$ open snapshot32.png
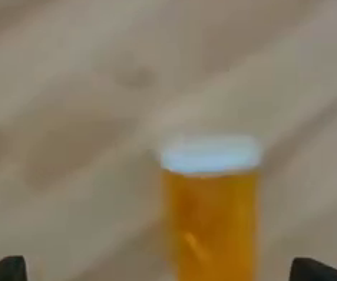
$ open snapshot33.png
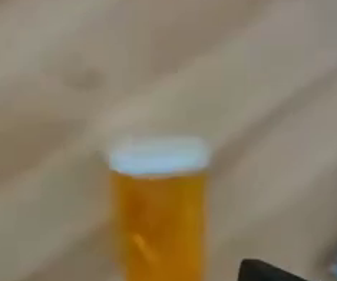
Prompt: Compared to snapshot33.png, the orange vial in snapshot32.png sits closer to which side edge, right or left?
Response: right

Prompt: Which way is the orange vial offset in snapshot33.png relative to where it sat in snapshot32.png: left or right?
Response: left

